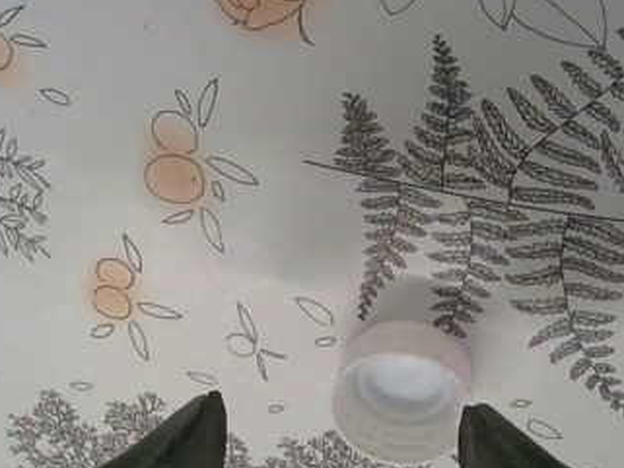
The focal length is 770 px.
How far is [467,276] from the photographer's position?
0.518ft

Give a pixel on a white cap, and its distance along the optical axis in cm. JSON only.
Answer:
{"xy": [401, 393], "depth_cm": 17.2}

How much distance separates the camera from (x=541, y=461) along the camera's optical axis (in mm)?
105

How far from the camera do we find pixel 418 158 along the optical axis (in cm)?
15.0

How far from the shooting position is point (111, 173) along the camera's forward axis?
165mm

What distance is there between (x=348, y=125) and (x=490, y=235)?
1.41 inches

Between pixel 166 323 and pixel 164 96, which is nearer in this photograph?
pixel 164 96

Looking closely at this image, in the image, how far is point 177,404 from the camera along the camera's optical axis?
0.622 feet

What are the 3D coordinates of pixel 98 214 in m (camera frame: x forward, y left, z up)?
(0.170, 0.046, 0.004)

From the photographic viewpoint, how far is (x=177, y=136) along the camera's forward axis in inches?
6.24

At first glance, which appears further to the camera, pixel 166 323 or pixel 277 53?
pixel 166 323

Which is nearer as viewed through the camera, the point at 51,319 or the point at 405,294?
the point at 405,294

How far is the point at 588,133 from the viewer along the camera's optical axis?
141 mm

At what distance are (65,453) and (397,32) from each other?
0.142 meters

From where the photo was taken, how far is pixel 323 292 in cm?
16.7

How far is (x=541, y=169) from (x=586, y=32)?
26 millimetres

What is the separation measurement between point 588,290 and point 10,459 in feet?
0.526

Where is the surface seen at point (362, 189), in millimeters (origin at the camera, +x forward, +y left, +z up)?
(155, -10, 9)
